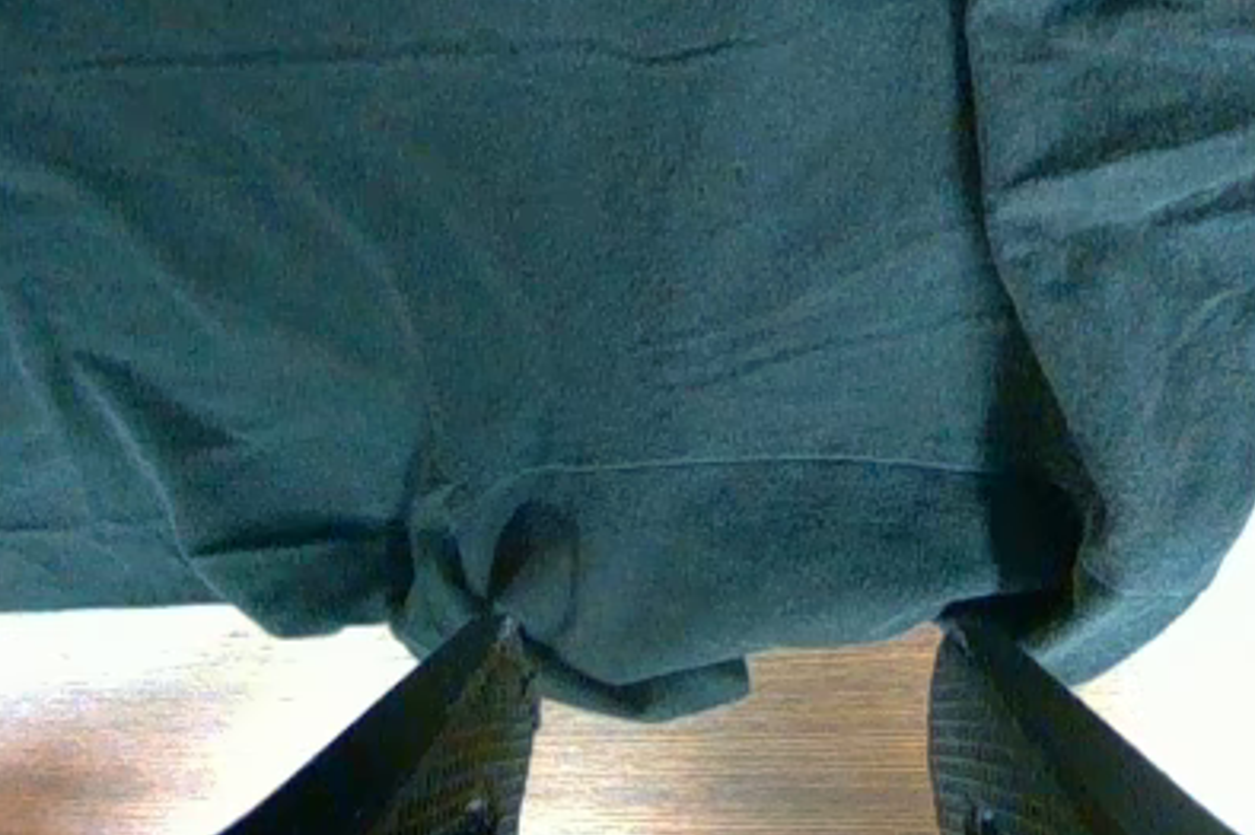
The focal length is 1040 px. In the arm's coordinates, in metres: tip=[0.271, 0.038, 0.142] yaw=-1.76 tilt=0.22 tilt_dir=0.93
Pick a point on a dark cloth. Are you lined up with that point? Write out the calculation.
Dark cloth: pixel (539, 173)
Going straight down, the gripper lands at: (859, 243)
Gap right in the image ~ -0.076 m
Gap up in the image ~ 0.011 m
Image right, in the arm's axes = (cos(yaw), sin(yaw)) = (cos(-1.76), sin(-1.76)) = (-0.188, -0.982)
Image up, in the arm's axes = (-sin(yaw), cos(yaw)) = (0.982, -0.188)
Move = gap right * image right + gap up * image up = -0.076 * (-0.188, -0.982) + 0.011 * (0.982, -0.188) = (0.025, 0.073) m
New position = tip + move = (0.271, 0.038) + (0.025, 0.073) = (0.296, 0.111) m
Distance to move = sqrt(0.025**2 + 0.073**2) = 0.077 m
Lined up (within 0.02 m)? 0.077 >= 0.02, so no
